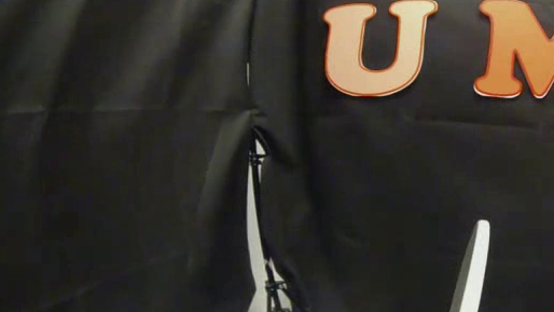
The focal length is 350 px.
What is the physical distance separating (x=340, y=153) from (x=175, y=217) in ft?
1.77

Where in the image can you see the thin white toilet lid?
(470, 276)

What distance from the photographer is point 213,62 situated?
3.352 ft

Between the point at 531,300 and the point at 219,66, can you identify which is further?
the point at 219,66

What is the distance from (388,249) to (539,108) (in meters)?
0.65

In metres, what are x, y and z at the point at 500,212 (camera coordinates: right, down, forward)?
(0.576, 0.168, 0.758)

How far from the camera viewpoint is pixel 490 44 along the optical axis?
75.9cm

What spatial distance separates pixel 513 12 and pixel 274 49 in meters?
0.74

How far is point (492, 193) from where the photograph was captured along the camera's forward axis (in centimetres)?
77.2

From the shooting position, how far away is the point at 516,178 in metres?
0.73

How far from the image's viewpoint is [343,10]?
1017mm

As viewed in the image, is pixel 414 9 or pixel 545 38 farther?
pixel 414 9

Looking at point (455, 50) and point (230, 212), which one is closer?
point (455, 50)

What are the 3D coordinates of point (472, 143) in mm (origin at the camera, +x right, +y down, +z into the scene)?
(502, -46, 800)

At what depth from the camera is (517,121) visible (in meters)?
0.72

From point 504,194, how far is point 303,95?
0.71 meters

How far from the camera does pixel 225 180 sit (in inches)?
43.36

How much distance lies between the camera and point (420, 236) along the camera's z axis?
0.91 m
